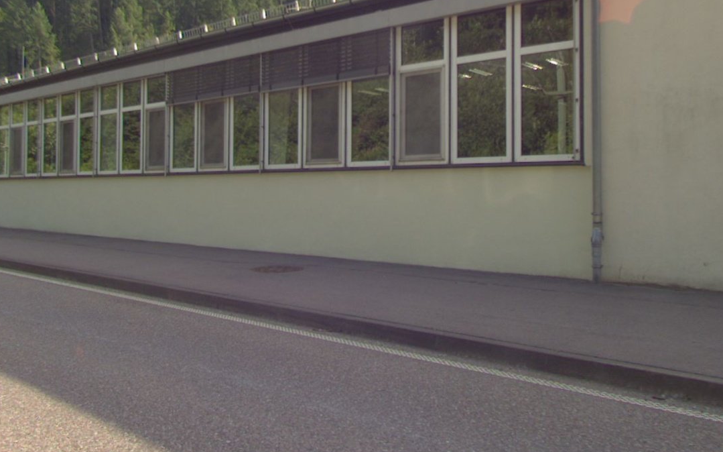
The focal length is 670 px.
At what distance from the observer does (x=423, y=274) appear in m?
9.36

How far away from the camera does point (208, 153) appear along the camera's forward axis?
43.4 ft

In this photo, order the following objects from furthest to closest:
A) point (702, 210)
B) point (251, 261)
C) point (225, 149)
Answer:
point (225, 149), point (251, 261), point (702, 210)

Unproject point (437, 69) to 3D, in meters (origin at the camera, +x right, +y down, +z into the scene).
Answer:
(1.11, -2.24, 9.76)

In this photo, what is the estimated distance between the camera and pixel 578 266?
864 cm

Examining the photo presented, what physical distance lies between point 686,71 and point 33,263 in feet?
33.4

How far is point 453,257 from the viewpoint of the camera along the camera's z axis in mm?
9779

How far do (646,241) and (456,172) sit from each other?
107 inches

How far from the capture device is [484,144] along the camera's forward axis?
40.5ft

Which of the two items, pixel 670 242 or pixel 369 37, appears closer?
pixel 670 242

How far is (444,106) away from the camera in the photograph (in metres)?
9.70

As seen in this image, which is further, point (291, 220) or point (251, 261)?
point (291, 220)

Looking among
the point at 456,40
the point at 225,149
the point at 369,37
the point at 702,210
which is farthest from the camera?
the point at 225,149

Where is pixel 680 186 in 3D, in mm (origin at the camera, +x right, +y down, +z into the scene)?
(3634, -444, 7770)

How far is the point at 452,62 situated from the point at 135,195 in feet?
28.0

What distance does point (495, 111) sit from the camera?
41.7 feet

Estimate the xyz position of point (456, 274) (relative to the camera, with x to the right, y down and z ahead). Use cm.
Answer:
(131, 64, 940)

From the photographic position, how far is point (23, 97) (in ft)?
59.2

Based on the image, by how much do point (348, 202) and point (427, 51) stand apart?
2.72 metres

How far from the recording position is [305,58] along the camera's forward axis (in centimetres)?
1142

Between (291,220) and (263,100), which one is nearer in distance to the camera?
(291,220)

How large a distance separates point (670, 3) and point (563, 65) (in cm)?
231

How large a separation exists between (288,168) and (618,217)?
18.7 feet
